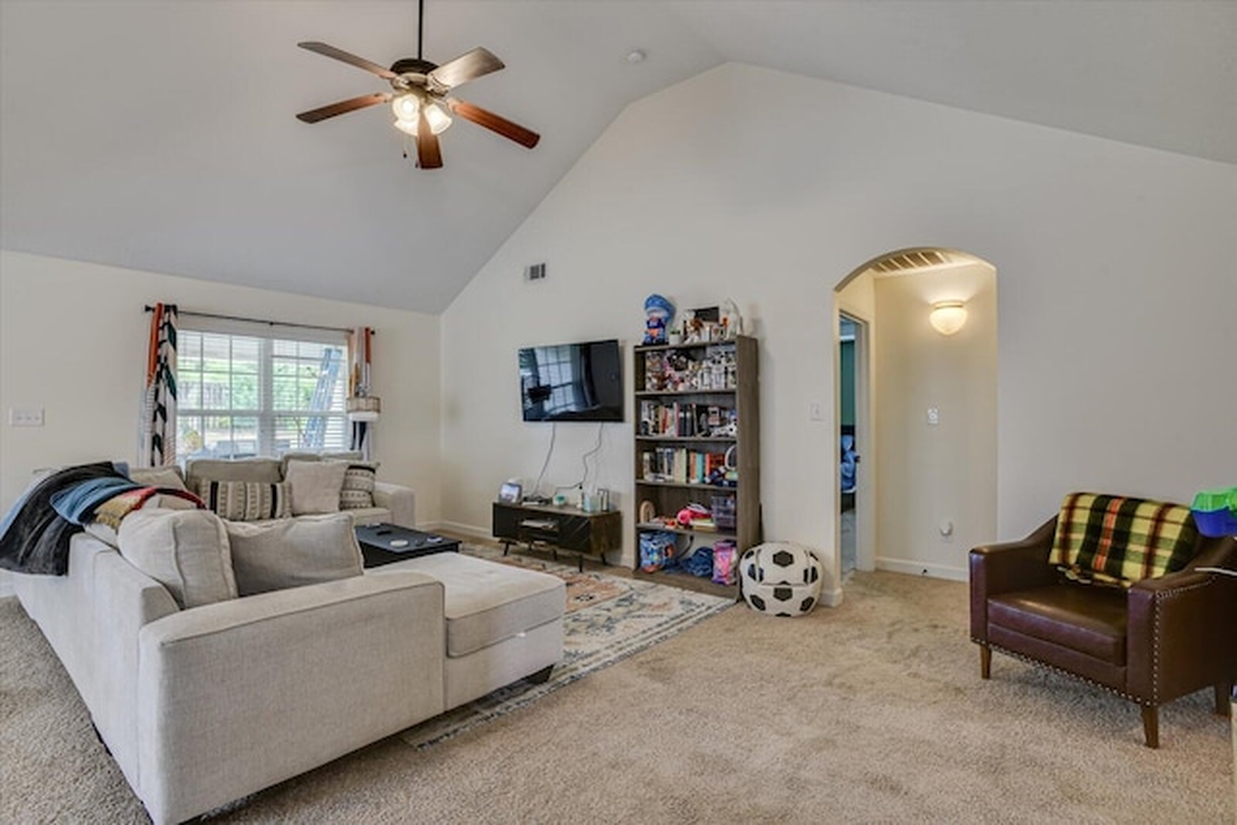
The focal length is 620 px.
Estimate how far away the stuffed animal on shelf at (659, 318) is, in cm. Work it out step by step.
Edges: (658, 293), (658, 344)
True size: about 37.8 cm
Size in the image = 344 - 293 = 51 px
Distance = focal length * true size / size in the image = 620 * 37.8 / 51 = 459.5 cm
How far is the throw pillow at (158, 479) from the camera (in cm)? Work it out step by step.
Edges: (129, 472), (183, 478)
True size: about 36.4 cm
Size in the image = sqrt((183 - 129)^2 + (478 - 472)^2) = 54 px
Distance = focal length * true size / size in the image = 620 * 36.4 / 54 = 417.9 cm
